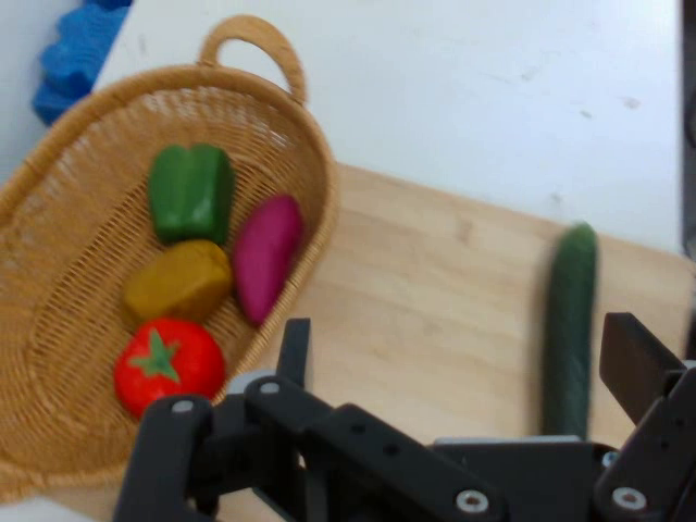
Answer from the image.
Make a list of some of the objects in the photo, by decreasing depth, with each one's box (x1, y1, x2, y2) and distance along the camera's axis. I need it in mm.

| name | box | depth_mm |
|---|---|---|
| blue plastic object | [32, 82, 79, 125] | 833 |
| blue plastic object | [40, 3, 128, 99] | 810 |
| wicker basket | [0, 16, 337, 500] | 595 |
| wooden cutting board | [52, 166, 695, 522] | 555 |
| green bell pepper | [148, 144, 235, 245] | 536 |
| purple sweet potato | [232, 195, 303, 324] | 530 |
| yellow potato | [123, 240, 233, 326] | 516 |
| green cucumber | [542, 224, 598, 439] | 493 |
| red tomato | [114, 319, 225, 419] | 471 |

